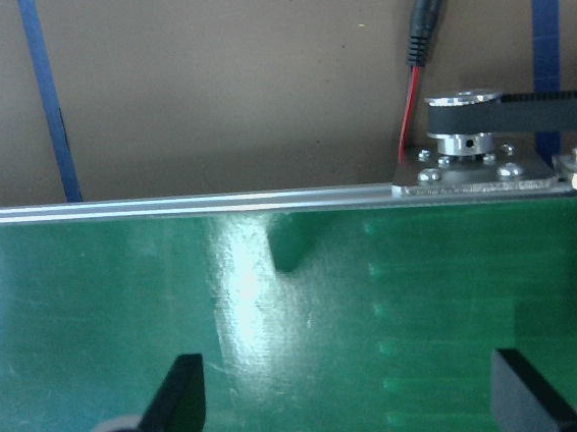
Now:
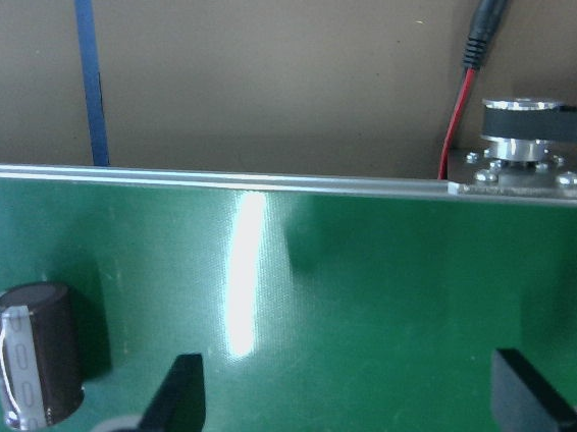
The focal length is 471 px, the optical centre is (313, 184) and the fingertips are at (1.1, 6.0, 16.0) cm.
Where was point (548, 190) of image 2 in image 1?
[488, 183]
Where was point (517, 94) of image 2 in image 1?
[464, 86]
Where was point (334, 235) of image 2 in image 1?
[302, 246]
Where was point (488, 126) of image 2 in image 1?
[432, 124]
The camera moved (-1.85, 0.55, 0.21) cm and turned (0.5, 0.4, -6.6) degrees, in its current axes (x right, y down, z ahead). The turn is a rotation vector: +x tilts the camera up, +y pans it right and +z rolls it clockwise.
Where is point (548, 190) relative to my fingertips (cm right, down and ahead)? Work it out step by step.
Match in image 1: (488, 183)
Lens distortion: small
Corrected for the turn = (488, 183) rotated by (-0.5, -0.4, 6.6) degrees = (483, 207)
Shift in x = 483 − 548 = -65 px
Pixels from centre = 483 − 313 = 170 px
Depth = (focal length × move right − pixels from centre × move ahead) ÷ shift = (471 × (-1.85) − 170 × 0.21) ÷ (-65) = (-871.35 − 35.7) ÷ (-65) = -907.05 ÷ (-65) = 14.0 cm
Right of the camera = (x − centre x) × depth ÷ focal length = (548 − 313) × 14.0 ÷ 471 = 7.0 cm
Down from the camera = (y − centre y) × depth ÷ focal length = (190 − 184) × 14.0 ÷ 471 = 0.2 cm
From the fingertips = (right, down, depth) − fingertips = (7.0, 0.2, 14.0) − (1.1, 6.0, 16.0) = (5.9, -5.8, -2.0) cm
If I closed now, would that point be between the fingertips? no
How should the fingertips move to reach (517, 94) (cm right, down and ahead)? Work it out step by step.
Match in image 1: (464, 86)
Lens distortion: small
Corrected for the turn = (464, 86) rotated by (-0.5, -0.4, 6.6) degrees = (470, 108)
Shift in x = 470 − 517 = -47 px
Pixels from centre = 470 − 313 = 157 px
Depth = (focal length × move right − pixels from centre × move ahead) ÷ shift = (471 × (-1.85) − 157 × 0.21) ÷ (-47) = (-871.35 − 32.97) ÷ (-47) = -904.32 ÷ (-47) = 19.2 cm
Right of the camera = (x − centre x) × depth ÷ focal length = (517 − 313) × 19.2 ÷ 471 = 8.3 cm
Down from the camera = (y − centre y) × depth ÷ focal length = (94 − 184) × 19.2 ÷ 471 = -3.7 cm
From the fingertips = (right, down, depth) − fingertips = (8.3, -3.7, 19.2) − (1.1, 6.0, 16.0) = (7.2, -9.7, 3.2) cm
If I closed now, would that point be between the fingertips? no
